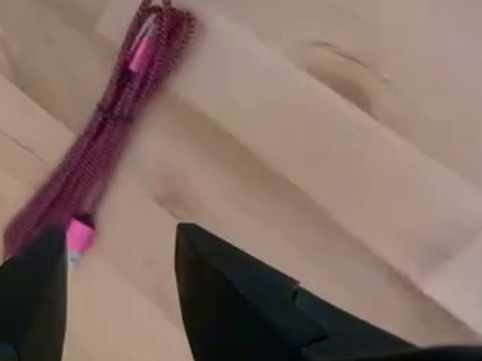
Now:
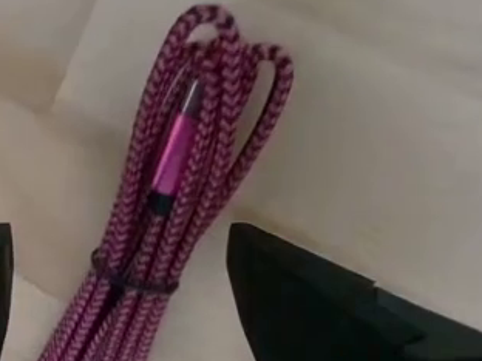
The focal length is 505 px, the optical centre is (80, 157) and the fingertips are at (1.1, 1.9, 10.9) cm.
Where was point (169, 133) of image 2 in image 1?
[139, 45]
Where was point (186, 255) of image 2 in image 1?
[139, 104]
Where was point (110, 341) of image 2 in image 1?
[95, 154]
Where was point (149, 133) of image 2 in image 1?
[130, 45]
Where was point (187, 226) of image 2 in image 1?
[141, 88]
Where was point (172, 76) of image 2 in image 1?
[144, 19]
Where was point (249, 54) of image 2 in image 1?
[177, 14]
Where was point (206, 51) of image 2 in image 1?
[158, 9]
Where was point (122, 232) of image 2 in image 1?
[112, 90]
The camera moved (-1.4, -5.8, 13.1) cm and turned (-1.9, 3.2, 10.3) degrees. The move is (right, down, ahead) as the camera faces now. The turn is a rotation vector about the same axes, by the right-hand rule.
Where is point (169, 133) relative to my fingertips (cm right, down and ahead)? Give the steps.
Match in image 1: (139, 45)
Lens distortion: small
Corrected for the turn = (139, 45) rotated by (1.9, -3.2, -10.3) degrees = (89, 22)
Parallax in y = 22 − 133 = -111 px
Pixels from centre = 22 − 157 = -135 px
Depth = (focal length × move down − pixels from centre × move ahead) ÷ parallax = (505 × (-5.8) − (-135) × 13.1) ÷ (-111) = (-2929 − (-1768.5)) ÷ (-111) = -1160.5 ÷ (-111) = 10.5 cm
Right of the camera = (x − centre x) × depth ÷ focal length = (169 − 80) × 10.5 ÷ 505 = 1.9 cm
Down from the camera = (y − centre y) × depth ÷ focal length = (133 − 157) × 10.5 ÷ 505 = -0.5 cm
Offset = (right, down, depth) − fingertips = (1.9, -0.5, 10.5) − (1.1, 1.9, 10.9) = (0.8, -2.4, -0.4) cm
Between the fingers? no
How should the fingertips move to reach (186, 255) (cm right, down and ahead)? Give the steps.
Match in image 1: (139, 104)
Lens distortion: small
Corrected for the turn = (139, 104) rotated by (1.9, -3.2, -10.3) degrees = (99, 80)
Parallax in y = 80 − 255 = -175 px
Pixels from centre = 80 − 157 = -77 px
Depth = (focal length × move down − pixels from centre × move ahead) ÷ parallax = (505 × (-5.8) − (-77) × 13.1) ÷ (-175) = (-2929 − (-1008.7)) ÷ (-175) = -1920.3 ÷ (-175) = 11.0 cm
Right of the camera = (x − centre x) × depth ÷ focal length = (186 − 80) × 11.0 ÷ 505 = 2.3 cm
Down from the camera = (y − centre y) × depth ÷ focal length = (255 − 157) × 11.0 ÷ 505 = 2.1 cm
Offset = (right, down, depth) − fingertips = (2.3, 2.1, 11.0) − (1.1, 1.9, 10.9) = (1.2, 0.2, 0.1) cm
Between the fingers? yes
